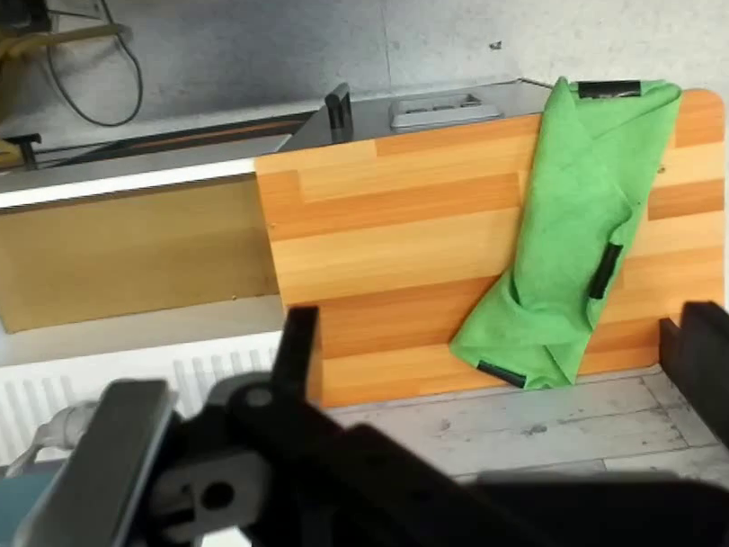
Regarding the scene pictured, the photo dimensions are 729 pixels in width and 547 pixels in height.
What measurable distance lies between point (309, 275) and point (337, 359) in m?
0.088

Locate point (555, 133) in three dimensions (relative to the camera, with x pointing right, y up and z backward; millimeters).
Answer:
(160, 117, -543)

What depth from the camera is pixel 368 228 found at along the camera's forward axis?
0.595m

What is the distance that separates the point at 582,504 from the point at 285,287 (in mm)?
537

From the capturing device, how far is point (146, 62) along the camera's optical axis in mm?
1138

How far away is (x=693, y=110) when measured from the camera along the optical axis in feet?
1.778

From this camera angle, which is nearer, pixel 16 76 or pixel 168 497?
pixel 168 497

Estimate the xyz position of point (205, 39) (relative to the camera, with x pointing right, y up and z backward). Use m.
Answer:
(-0.267, 0.395, -1.116)

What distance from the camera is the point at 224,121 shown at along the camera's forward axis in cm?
117.0

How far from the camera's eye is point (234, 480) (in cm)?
11.5

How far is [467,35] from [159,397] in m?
1.078

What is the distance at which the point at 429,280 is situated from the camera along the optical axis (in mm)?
610

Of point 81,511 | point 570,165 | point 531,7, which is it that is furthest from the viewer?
point 531,7

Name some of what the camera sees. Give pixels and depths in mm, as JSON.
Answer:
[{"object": "striped wooden tabletop", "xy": [391, 246], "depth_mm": 600}]

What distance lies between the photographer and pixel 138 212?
27.31 inches

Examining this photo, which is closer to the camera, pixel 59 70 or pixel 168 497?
pixel 168 497

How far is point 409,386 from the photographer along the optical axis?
2.132ft

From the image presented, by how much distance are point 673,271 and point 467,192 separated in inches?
8.06
